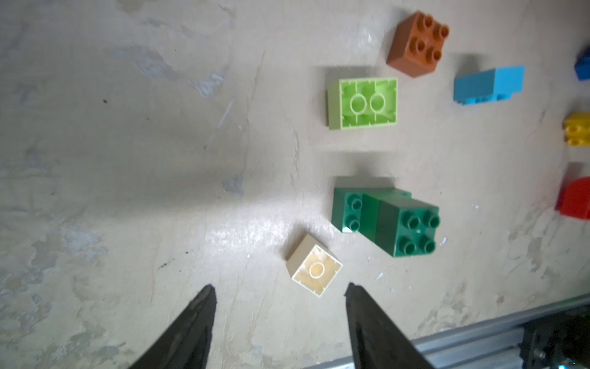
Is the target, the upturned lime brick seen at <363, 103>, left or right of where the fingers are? right
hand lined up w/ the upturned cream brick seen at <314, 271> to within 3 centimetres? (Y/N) N
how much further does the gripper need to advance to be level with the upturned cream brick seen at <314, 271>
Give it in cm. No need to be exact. 6
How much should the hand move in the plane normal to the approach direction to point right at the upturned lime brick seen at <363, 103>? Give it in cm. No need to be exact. 6 right / 7 up
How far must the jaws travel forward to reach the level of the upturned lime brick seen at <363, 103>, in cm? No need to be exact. 9
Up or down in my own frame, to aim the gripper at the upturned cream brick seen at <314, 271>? down
